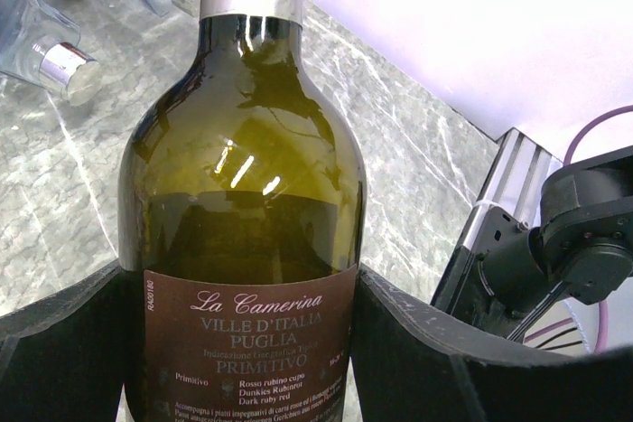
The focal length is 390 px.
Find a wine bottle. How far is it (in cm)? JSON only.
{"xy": [241, 181], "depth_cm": 8.9}
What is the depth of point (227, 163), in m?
0.09
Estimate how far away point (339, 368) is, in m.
0.11
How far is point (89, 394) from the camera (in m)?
0.10
